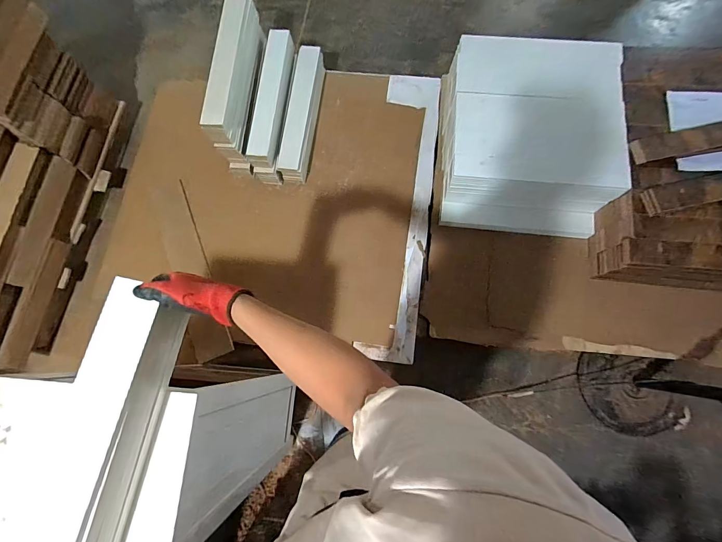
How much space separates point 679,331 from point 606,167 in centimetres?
64.6

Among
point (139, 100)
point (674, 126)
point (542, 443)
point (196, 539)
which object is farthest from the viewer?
point (139, 100)

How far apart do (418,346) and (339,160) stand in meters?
0.815

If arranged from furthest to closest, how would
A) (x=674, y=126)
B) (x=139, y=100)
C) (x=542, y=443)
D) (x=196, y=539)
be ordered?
(x=139, y=100)
(x=542, y=443)
(x=674, y=126)
(x=196, y=539)

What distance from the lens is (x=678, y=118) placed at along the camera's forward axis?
113.7 centimetres

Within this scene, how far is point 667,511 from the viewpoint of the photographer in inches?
50.49

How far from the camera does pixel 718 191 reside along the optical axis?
1078 millimetres

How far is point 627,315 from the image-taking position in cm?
136.6

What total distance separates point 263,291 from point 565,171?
1148mm

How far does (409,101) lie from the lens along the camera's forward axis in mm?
1476

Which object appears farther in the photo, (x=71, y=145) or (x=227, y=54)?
(x=71, y=145)

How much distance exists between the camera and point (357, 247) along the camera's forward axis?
1400 mm

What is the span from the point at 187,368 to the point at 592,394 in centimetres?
152.1

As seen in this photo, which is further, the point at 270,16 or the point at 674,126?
the point at 270,16

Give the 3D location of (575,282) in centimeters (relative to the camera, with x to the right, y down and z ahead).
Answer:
(92.3, 5.0, 150.1)

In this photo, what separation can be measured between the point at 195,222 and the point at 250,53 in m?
0.670

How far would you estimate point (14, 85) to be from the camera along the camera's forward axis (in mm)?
1125

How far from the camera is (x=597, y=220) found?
1.249 m

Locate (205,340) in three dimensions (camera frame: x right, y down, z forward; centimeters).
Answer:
(-57.3, 25.8, 128.8)

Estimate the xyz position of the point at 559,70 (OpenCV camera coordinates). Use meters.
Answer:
(0.664, -0.670, 1.168)

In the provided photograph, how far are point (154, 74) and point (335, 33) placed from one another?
0.899m

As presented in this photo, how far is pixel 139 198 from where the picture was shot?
1453 mm

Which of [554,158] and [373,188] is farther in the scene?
[373,188]
